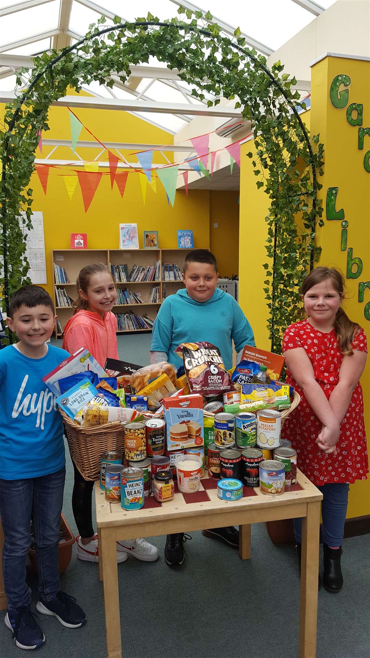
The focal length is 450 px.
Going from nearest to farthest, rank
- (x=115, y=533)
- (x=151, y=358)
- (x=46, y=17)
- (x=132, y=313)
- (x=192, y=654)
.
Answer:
(x=115, y=533), (x=192, y=654), (x=151, y=358), (x=46, y=17), (x=132, y=313)

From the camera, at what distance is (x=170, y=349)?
209 centimetres

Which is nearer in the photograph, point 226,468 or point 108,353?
point 226,468

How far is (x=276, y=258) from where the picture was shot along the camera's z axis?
2.18 meters

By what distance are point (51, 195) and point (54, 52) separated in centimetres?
650

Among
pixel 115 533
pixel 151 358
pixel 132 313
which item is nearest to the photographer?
pixel 115 533

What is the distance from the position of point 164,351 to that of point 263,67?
127 centimetres

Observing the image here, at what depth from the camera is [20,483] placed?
160 cm

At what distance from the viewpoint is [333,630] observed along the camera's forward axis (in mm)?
1674

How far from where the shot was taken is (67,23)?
559 cm

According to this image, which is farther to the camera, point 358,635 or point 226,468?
point 358,635

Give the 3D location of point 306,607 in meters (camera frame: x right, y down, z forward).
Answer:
(0.38, 0.87, 1.40)

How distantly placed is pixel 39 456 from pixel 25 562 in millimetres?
554

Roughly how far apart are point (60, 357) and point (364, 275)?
1.45 m

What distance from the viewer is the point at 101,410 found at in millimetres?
1334

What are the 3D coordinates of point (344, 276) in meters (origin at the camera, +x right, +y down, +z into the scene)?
(0.74, -0.25, 2.10)

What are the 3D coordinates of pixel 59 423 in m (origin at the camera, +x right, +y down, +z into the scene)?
(-0.46, 0.35, 1.66)

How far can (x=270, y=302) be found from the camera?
292 cm

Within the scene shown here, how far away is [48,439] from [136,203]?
728 centimetres

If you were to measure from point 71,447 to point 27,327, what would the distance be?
0.44m

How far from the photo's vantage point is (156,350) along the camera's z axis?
6.72 feet

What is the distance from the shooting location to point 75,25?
18.6ft

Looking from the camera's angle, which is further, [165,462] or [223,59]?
[223,59]
